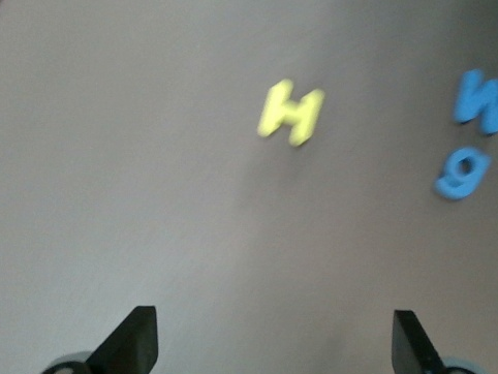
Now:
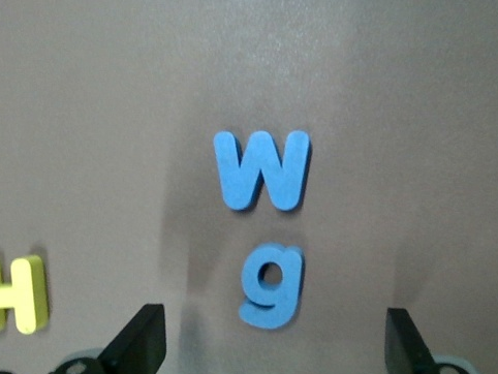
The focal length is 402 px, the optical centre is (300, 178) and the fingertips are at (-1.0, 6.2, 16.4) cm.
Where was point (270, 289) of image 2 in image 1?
[461, 174]
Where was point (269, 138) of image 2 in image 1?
out of view
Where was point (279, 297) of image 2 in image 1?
[466, 180]
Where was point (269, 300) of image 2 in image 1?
[458, 180]
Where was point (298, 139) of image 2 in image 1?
out of view
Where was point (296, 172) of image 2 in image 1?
out of view
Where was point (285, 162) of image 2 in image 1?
out of view
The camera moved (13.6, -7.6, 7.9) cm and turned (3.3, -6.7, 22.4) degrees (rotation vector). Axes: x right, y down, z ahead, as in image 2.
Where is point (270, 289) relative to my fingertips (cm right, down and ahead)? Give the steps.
In image 1: (461, 174)
Lens distortion: small
With the camera's turn undone = (461, 174) rotated by (-3.3, 6.7, -22.4) degrees = (506, 123)
Disparity in x = 506 - 270 = 236 px
Pixels from centre = 506 - 300 = 206 px
Depth = (focal length × move right - pixels from centre × move ahead) / disparity = (402 × 13.6 - 206 × 7.9) / 236 = (5467.2 - 1627.4) / 236 = 3839.8 / 236 = 16.3 cm
Right of the camera = (x - centre x) × depth / focal length = (270 - 300) × 16.3 / 402 = -1.2 cm
Down from the camera = (y - centre y) × depth / focal length = (289 - 178) × 16.3 / 402 = 4.5 cm
From the fingertips = (right, down, depth) - fingertips = (-1.2, 4.5, 16.3) - (-1.0, 6.2, 16.4) = (-0.2, -1.7, -0.1) cm
Between the fingers? maybe
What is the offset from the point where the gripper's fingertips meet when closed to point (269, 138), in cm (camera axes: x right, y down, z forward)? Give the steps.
In image 1: out of view, so can't triangulate
Depth ≈ 15.8 cm
Right of the camera = (x - centre x) × depth / focal length = (269 - 300) × 15.8 / 402 = -1.2 cm
Down from the camera = (y - centre y) × depth / focal length = (138 - 178) × 15.8 / 402 = -1.6 cm
From the fingertips = (right, down, depth) - fingertips = (-1.2, -1.6, 15.8) - (-1.0, 6.2, 16.4) = (-0.2, -7.8, -0.6) cm
Between the fingers? no
